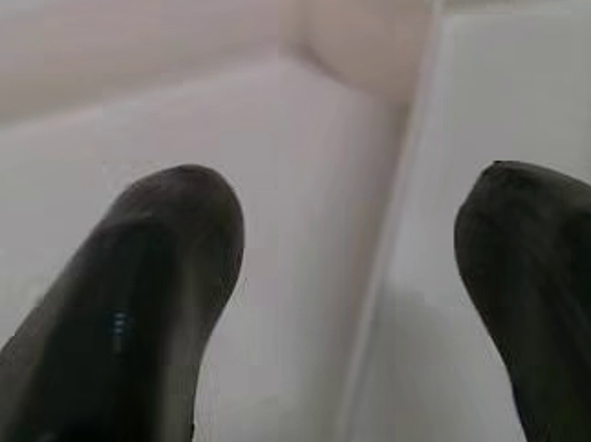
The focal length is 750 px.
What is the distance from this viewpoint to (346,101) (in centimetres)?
18.1

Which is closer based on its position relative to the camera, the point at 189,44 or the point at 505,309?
the point at 505,309

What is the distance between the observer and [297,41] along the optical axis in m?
0.187

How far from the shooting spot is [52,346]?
2.46 inches

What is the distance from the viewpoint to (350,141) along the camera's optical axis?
6.83 inches

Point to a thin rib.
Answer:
(390, 223)

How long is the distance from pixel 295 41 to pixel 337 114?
0.024m

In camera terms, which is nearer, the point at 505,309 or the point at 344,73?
the point at 505,309

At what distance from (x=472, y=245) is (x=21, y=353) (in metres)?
0.055

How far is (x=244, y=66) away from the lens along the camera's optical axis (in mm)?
188

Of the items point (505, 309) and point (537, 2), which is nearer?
point (505, 309)

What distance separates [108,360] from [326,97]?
0.424 feet

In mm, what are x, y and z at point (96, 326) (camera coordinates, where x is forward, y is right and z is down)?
(64, -17, 9)

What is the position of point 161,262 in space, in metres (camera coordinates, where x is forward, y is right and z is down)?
(0.073, -0.013, 0.004)

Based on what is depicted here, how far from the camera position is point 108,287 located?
6.7cm

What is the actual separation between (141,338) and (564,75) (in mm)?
139

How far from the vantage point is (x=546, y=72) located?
0.569 ft

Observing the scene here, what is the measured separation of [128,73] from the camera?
185 millimetres
